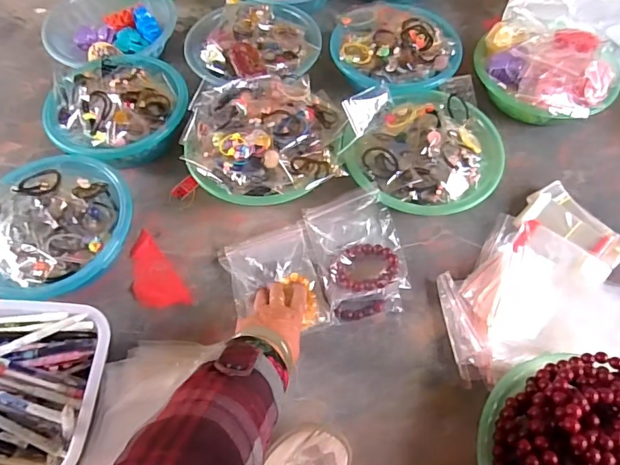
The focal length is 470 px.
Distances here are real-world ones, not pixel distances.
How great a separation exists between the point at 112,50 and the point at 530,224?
80.3cm

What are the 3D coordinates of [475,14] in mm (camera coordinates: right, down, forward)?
(354, -465, 1003)

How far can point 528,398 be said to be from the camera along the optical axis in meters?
0.526

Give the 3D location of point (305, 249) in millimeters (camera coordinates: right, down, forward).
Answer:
(-5, 25, 701)

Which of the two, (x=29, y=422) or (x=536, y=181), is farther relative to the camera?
(x=536, y=181)

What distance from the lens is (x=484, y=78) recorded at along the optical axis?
31.90 inches

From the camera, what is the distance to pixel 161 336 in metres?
0.667

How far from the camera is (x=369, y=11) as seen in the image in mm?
853

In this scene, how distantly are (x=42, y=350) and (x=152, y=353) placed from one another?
127 millimetres

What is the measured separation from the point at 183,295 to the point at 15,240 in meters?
0.237

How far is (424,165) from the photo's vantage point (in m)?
0.719

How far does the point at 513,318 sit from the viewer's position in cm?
63.0

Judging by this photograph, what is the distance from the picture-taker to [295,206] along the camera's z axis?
2.443 ft

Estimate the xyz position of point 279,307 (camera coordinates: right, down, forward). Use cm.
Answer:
(-3.7, 9.5, 59.8)

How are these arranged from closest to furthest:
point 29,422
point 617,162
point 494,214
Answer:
point 29,422, point 494,214, point 617,162

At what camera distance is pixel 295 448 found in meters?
0.528

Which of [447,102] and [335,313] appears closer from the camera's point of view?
[335,313]

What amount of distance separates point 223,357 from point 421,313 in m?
0.327

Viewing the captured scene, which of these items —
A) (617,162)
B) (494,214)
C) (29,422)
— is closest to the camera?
(29,422)

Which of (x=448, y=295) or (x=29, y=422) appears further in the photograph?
(x=448, y=295)

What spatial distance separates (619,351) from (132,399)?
2.016 feet

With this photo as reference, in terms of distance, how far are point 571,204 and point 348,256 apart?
0.356 meters

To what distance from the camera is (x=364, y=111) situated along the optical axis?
74.2 centimetres
